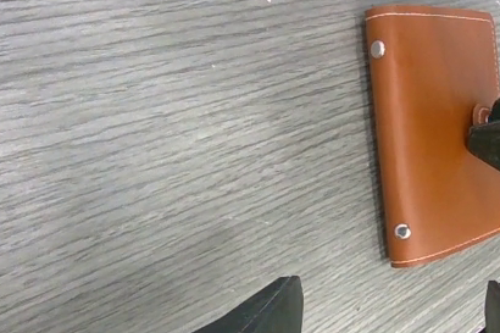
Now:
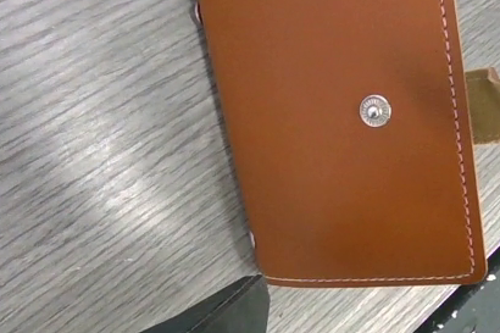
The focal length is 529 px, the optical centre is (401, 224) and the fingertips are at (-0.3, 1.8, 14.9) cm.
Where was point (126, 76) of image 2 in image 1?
[301, 77]
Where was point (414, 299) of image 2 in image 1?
[452, 327]
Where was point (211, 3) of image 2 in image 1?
[390, 44]
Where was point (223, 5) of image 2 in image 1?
[398, 48]
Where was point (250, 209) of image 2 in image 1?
[388, 200]
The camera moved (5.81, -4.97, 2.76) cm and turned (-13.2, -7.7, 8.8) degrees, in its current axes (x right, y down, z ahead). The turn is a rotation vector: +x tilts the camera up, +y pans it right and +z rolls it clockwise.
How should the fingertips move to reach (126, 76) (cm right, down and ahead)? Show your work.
Same point in image 1: (301, 77)
Lens distortion: small
With the camera's turn undone = (301, 77) rotated by (13.2, 7.7, -8.8) degrees = (335, -47)
Shift in x = 335 - 126 = 209 px
Pixels from centre = 335 - 401 = -66 px
Depth = (focal length * move right - pixels from centre * move ahead) / shift = (529 * 5.81 - (-66) * 2.76) / 209 = (3073.49 - (-182.16)) / 209 = 3255.65 / 209 = 15.6 cm
Right of the camera = (x - centre x) * depth / focal length = (126 - 401) * 15.6 / 529 = -8.1 cm
Down from the camera = (y - centre y) * depth / focal length = (76 - 224) * 15.6 / 529 = -4.4 cm
Offset = (right, down, depth) - fingertips = (-8.1, -4.4, 15.6) - (-0.3, 1.8, 14.9) = (-7.8, -6.2, 0.7) cm
Would closing now pinch that exact spot? no
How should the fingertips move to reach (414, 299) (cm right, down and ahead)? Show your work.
Same point in image 1: (452, 327)
Lens distortion: small
With the camera's turn undone = (452, 327) rotated by (13.2, 7.7, -8.8) degrees = (530, 191)
Shift in x = 530 - 414 = 116 px
Pixels from centre = 530 - 401 = 129 px
Depth = (focal length * move right - pixels from centre * move ahead) / shift = (529 * 5.81 - 129 * 2.76) / 116 = (3073.49 - 356.04) / 116 = 2717.45 / 116 = 23.4 cm
Right of the camera = (x - centre x) * depth / focal length = (414 - 401) * 23.4 / 529 = 0.6 cm
Down from the camera = (y - centre y) * depth / focal length = (299 - 224) * 23.4 / 529 = 3.3 cm
Offset = (right, down, depth) - fingertips = (0.6, 3.3, 23.4) - (-0.3, 1.8, 14.9) = (0.9, 1.5, 8.5) cm
Would closing now pinch that exact spot? no
